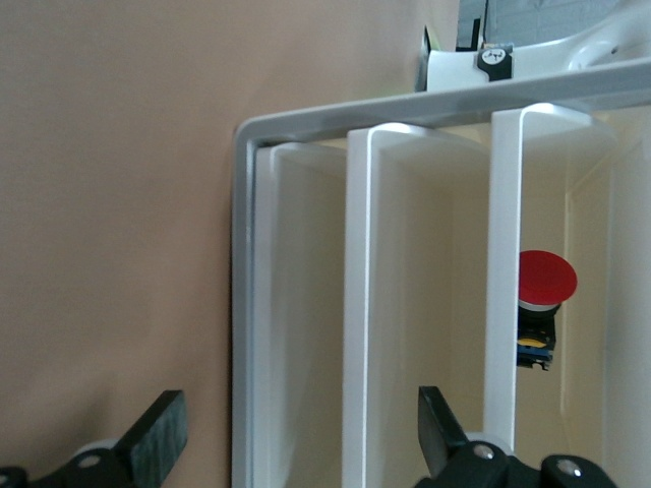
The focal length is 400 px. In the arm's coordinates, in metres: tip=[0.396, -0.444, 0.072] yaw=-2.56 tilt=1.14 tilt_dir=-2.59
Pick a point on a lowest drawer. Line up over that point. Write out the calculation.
Lowest drawer: at (300, 304)
Going straight down, the gripper lands at: (164, 366)
Gap right in the picture ≈ 0.084 m
Gap up in the picture ≈ 0.014 m
Picture right, in the arm's axes = (cos(yaw), sin(yaw)) = (cos(-2.56), sin(-2.56)) = (-0.836, -0.549)
Picture up, in the arm's axes = (-sin(yaw), cos(yaw)) = (0.549, -0.836)
Move = gap right × picture right + gap up × picture up = 0.084 × (-0.836, -0.549) + 0.014 × (0.549, -0.836) = (-0.063, -0.058) m
New position = tip + move = (0.396, -0.444) + (-0.063, -0.058) = (0.333, -0.502) m
Distance to move = √((-0.063)² + (-0.058)²) = 0.086 m
Lined up already (within 0.02 m)? 0.086 ≥ 0.02, so no
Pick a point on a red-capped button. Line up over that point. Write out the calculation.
Red-capped button: at (547, 278)
Going straight down, the gripper lands at: (164, 366)
Gap right in the picture ≈ 0.111 m
Gap up in the picture ≈ 0.036 m
Picture right, in the arm's axes = (cos(yaw), sin(yaw)) = (cos(-2.56), sin(-2.56)) = (-0.836, -0.549)
Picture up, in the arm's axes = (-sin(yaw), cos(yaw)) = (0.549, -0.836)
Move = gap right × picture right + gap up × picture up = 0.111 × (-0.836, -0.549) + 0.036 × (0.549, -0.836) = (-0.073, -0.091) m
New position = tip + move = (0.396, -0.444) + (-0.073, -0.091) = (0.323, -0.535) m
Distance to move = √((-0.073)² + (-0.091)²) = 0.117 m
Lined up already (within 0.02 m)? 0.117 ≥ 0.02, so no
